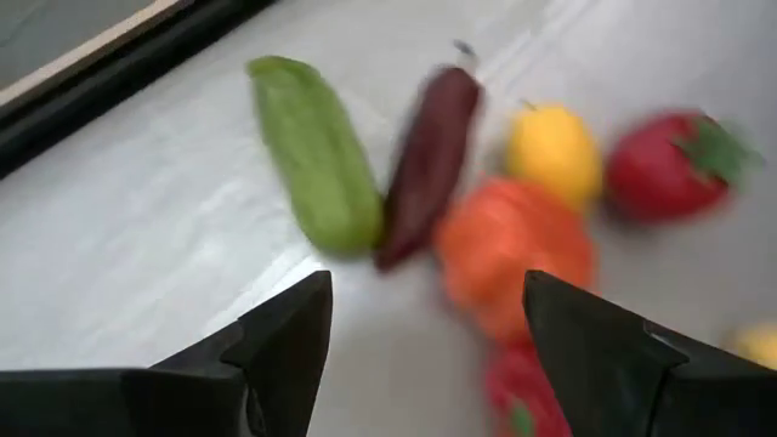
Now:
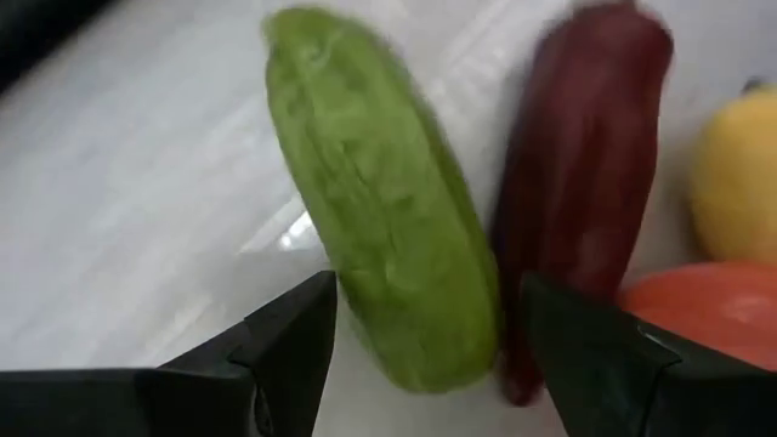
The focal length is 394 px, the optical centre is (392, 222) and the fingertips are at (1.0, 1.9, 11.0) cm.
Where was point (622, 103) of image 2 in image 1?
[459, 117]
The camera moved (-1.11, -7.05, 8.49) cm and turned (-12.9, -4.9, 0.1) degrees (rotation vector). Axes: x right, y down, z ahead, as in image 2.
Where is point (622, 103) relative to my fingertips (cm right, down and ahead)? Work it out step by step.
Same point in image 1: (459, 117)
Lens distortion: small
Corrected for the turn = (459, 117) rotated by (12.9, 4.9, -0.1) degrees = (502, 11)
Disparity in x = 502 - 622 = -120 px
Pixels from centre = 502 - 392 = 110 px
Depth = (focal length * move right - pixels from centre * move ahead) / disparity = (394 * (-1.11) - 110 * 8.49) / (-120) = (-437.34 - 933.9) / (-120) = -1371.24 / (-120) = 11.4 cm
Right of the camera = (x - centre x) * depth / focal length = (622 - 392) * 11.4 / 394 = 6.7 cm
Down from the camera = (y - centre y) * depth / focal length = (103 - 222) * 11.4 / 394 = -3.4 cm
From the fingertips = (right, down, depth) - fingertips = (6.7, -3.4, 11.4) - (1.0, 1.9, 11.0) = (5.7, -5.3, 0.4) cm
Between the fingers? no
